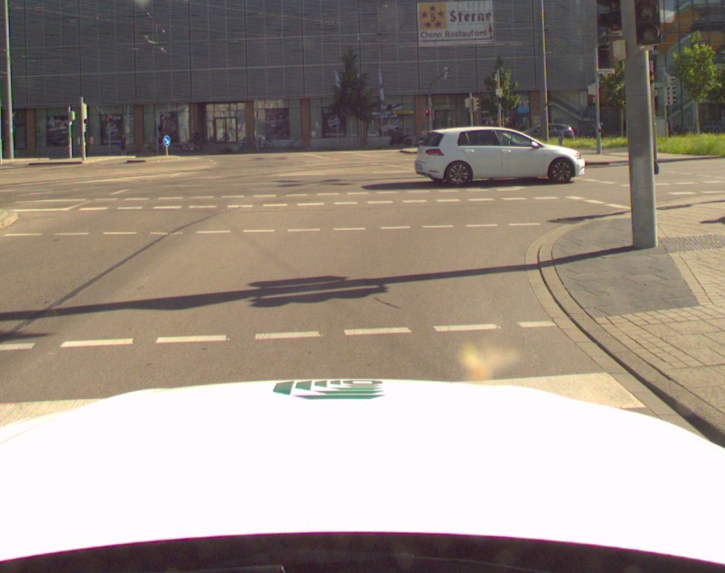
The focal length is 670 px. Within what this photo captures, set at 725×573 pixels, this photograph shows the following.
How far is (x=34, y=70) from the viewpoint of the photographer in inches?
2341

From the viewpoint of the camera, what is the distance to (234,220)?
1115 centimetres

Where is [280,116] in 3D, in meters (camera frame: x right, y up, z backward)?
(-7.82, 15.65, -61.26)

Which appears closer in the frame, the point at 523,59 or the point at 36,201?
the point at 36,201

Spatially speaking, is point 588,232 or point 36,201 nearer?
point 588,232

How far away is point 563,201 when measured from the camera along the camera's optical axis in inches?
519

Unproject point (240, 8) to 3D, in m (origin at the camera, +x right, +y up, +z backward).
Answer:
(-11.48, 25.28, -58.26)

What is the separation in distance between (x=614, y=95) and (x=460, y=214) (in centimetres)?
4814

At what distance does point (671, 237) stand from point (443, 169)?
7.95 meters

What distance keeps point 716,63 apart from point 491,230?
40651mm

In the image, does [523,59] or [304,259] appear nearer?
[304,259]

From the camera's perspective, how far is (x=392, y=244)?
8866 millimetres

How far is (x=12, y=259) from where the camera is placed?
776cm

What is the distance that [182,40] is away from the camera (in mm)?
58970

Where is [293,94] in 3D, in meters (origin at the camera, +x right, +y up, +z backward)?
(-6.51, 17.41, -60.22)

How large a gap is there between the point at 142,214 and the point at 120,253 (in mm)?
3664

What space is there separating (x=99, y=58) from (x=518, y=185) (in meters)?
54.9

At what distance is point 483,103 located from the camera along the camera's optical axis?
5273cm

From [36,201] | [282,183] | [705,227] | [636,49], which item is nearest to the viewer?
[705,227]

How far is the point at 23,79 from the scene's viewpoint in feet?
196

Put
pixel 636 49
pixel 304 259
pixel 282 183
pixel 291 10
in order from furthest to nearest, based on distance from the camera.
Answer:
pixel 636 49 > pixel 291 10 > pixel 282 183 > pixel 304 259

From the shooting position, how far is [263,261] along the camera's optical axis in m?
7.86

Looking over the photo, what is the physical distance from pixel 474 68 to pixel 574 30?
9.69m
